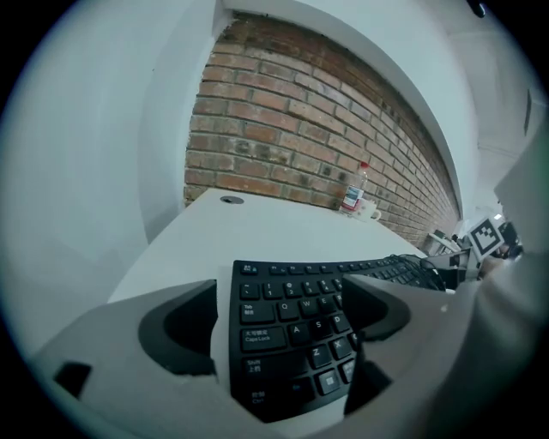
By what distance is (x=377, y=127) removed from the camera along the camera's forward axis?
418 millimetres

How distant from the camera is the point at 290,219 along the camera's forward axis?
32.4 cm

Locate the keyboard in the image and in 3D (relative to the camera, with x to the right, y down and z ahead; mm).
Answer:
(287, 322), at (7, 78, 81)

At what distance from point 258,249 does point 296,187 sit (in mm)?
331

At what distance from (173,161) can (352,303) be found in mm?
469

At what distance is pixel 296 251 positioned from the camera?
0.212 m

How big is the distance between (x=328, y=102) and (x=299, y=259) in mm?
522

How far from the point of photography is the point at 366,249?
0.273m

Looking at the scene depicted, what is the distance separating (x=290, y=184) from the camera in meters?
0.457

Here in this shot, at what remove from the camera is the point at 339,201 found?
0.532 meters

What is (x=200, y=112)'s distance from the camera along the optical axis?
0.967 feet

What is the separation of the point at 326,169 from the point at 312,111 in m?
0.215

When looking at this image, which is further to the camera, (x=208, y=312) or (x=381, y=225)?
(x=381, y=225)

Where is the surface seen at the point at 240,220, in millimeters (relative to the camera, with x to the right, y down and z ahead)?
(-77, 5, 260)

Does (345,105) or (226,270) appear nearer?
(226,270)

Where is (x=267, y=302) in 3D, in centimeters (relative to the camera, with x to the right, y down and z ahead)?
(-0.9, 6.7, 9.3)

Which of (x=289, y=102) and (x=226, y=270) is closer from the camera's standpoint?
(x=226, y=270)

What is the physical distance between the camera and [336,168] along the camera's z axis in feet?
1.525
